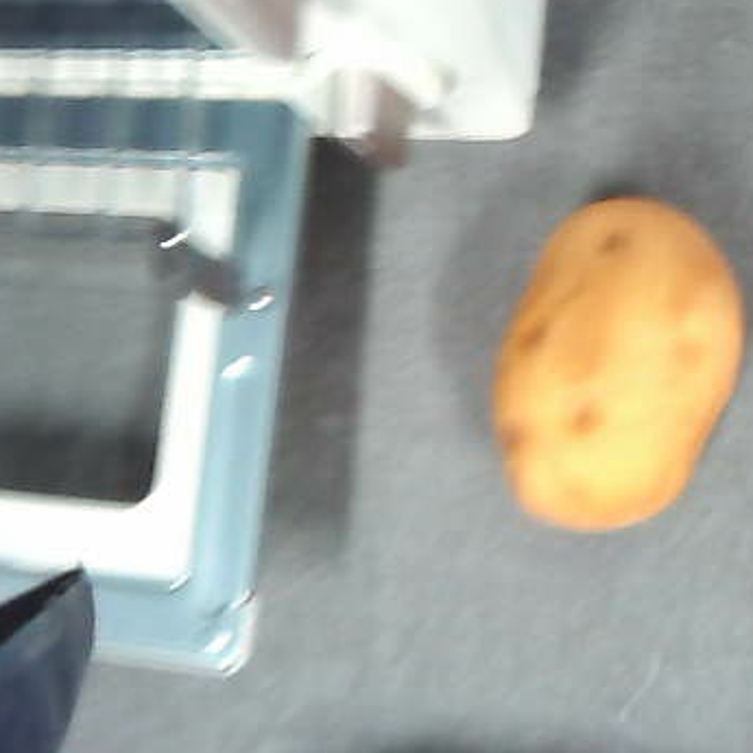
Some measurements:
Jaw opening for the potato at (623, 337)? Around 63 mm
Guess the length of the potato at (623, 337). Around 92 mm
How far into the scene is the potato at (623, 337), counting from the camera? Around 256 mm
